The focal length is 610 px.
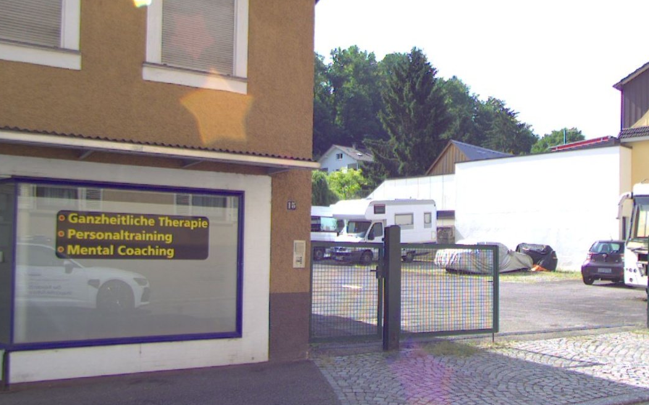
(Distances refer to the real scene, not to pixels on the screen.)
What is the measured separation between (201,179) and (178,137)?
0.54m

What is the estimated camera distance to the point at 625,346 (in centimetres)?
911

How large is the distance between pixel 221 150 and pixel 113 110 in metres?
1.31

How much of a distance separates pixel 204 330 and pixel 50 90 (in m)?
3.03

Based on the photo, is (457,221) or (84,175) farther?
(457,221)

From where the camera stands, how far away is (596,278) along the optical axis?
20568 mm

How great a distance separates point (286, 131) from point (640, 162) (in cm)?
2268

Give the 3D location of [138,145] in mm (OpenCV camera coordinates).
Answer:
(-1818, -535, 6056)

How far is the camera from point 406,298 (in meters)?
13.8

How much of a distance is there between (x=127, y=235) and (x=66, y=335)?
1.19m

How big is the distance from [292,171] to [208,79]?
1.51 m

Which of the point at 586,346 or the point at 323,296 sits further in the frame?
the point at 323,296

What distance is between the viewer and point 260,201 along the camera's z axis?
7.61 metres

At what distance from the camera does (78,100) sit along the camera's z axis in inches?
259

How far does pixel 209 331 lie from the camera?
23.5 ft

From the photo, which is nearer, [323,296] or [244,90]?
[244,90]

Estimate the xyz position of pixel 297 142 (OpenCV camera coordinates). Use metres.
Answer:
(-0.34, -0.74, 7.90)

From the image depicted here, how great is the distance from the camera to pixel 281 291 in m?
7.67

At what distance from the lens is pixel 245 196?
7490 millimetres

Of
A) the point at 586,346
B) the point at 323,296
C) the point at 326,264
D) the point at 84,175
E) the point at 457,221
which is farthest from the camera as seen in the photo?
the point at 457,221

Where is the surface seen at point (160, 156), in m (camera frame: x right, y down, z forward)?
(-1.87, -0.50, 7.01)

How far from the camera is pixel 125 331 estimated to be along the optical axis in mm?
6764

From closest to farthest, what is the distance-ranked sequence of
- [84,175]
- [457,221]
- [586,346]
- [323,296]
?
[84,175] → [586,346] → [323,296] → [457,221]
